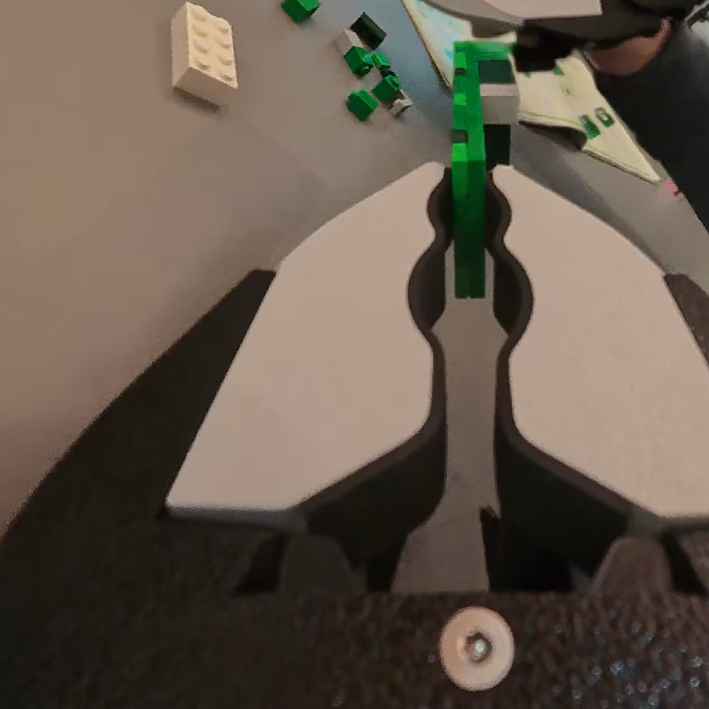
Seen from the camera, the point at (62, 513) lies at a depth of 7.4 cm.
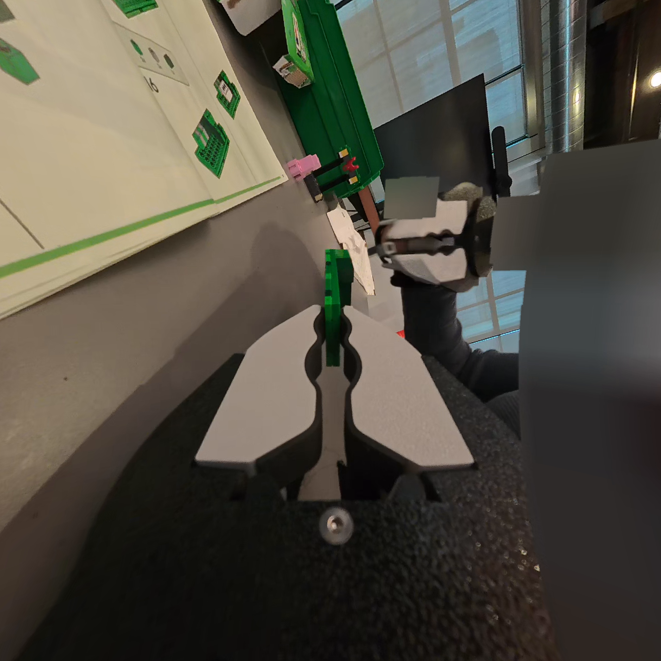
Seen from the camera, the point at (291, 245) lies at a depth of 28.4 cm.
